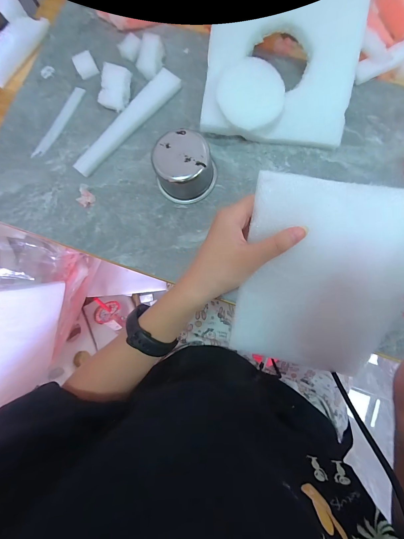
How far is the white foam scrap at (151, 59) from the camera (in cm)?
35.5
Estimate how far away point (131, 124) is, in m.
0.337
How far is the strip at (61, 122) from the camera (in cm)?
35.9
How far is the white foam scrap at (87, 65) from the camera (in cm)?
37.3
